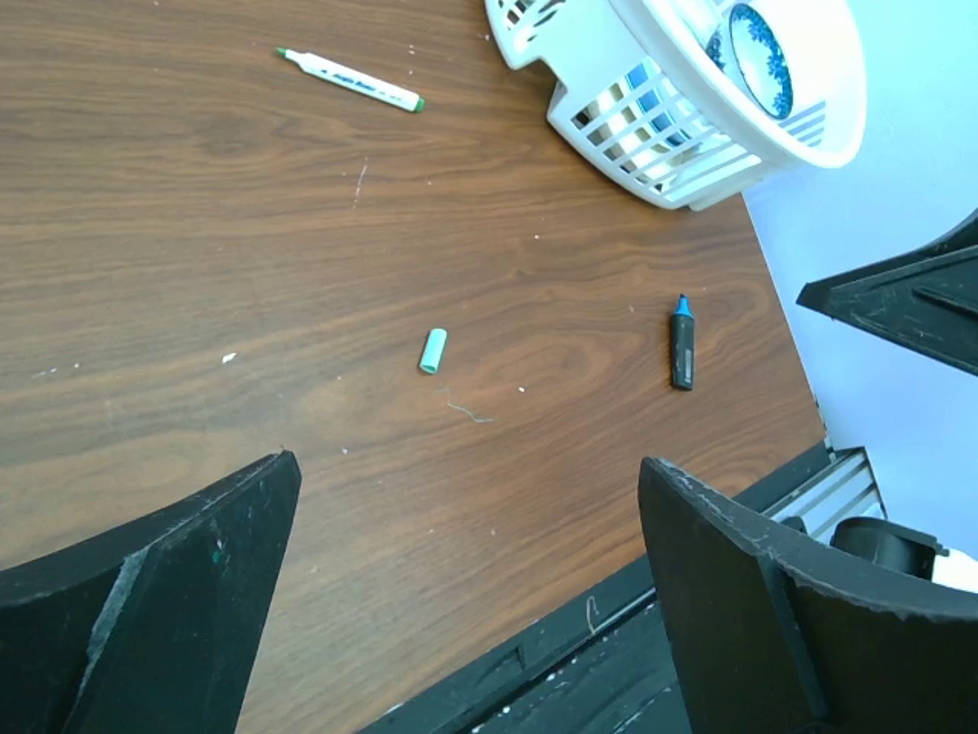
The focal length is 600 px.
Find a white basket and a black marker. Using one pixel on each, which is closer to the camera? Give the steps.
White basket: at (633, 68), depth ≈ 48.5 cm
Black marker: at (680, 324), depth ≈ 58.2 cm
Comparison: 48.5 < 58.2
Answer: white basket
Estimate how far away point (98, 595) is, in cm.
7.3
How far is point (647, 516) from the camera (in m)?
0.140
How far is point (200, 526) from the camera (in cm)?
9.8
